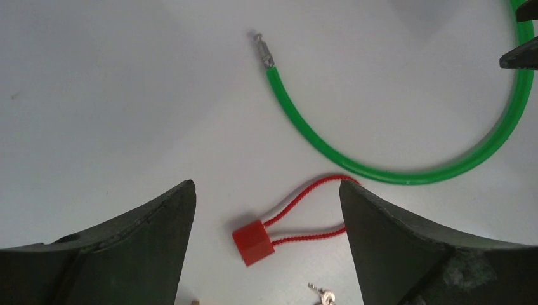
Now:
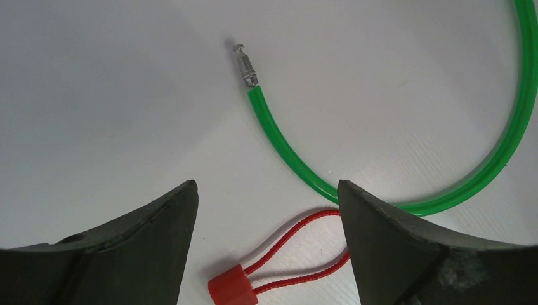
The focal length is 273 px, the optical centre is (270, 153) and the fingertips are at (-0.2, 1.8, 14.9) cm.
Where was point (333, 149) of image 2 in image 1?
[342, 122]
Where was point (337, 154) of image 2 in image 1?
[347, 126]
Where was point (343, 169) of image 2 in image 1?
[352, 139]
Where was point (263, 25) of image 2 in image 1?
[278, 19]
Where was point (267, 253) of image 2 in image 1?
[283, 210]
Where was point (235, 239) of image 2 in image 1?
[255, 197]
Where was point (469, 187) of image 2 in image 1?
[470, 159]
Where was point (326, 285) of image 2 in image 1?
[335, 245]
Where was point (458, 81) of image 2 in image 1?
[455, 66]
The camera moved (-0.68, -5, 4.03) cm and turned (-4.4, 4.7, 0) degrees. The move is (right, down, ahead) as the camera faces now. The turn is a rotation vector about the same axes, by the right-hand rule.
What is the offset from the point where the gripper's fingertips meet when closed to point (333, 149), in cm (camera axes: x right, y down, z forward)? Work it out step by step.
Same point in image 1: (342, 122)
Lens distortion: small
Corrected for the turn = (342, 122) rotated by (4.4, -4.7, 0) degrees = (319, 101)
Shift in y = 101 - 149 = -48 px
Pixels from centre = 101 - 153 = -52 px
Depth = (focal length · move down - pixels from centre · move ahead) / shift = (273 · (-5) - (-52) · 4.03) / (-48) = (-1365 - (-209.56)) / (-48) = -1155.44 / (-48) = 24.1 cm
Right of the camera = (x - centre x) · depth / focal length = (333 - 270) · 24.1 / 273 = 5.6 cm
Down from the camera = (y - centre y) · depth / focal length = (149 - 153) · 24.1 / 273 = -0.4 cm
From the fingertips = (right, down, depth) - fingertips = (5.6, -0.4, 24.1) - (-0.2, 1.8, 14.9) = (5.8, -2.2, 9.2) cm
Between the fingers? no
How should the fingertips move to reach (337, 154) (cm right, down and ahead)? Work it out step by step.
Same point in image 1: (347, 126)
Lens distortion: small
Corrected for the turn = (347, 126) rotated by (4.4, -4.7, 0) degrees = (324, 105)
Shift in y = 105 - 154 = -49 px
Pixels from centre = 105 - 153 = -48 px
Depth = (focal length · move down - pixels from centre · move ahead) / shift = (273 · (-5) - (-48) · 4.03) / (-49) = (-1365 - (-193.44)) / (-49) = -1171.56 / (-49) = 23.9 cm
Right of the camera = (x - centre x) · depth / focal length = (337 - 270) · 23.9 / 273 = 5.9 cm
Down from the camera = (y - centre y) · depth / focal length = (154 - 153) · 23.9 / 273 = 0.1 cm
From the fingertips = (right, down, depth) - fingertips = (5.9, 0.1, 23.9) - (-0.2, 1.8, 14.9) = (6.1, -1.7, 9.0) cm
Between the fingers? no
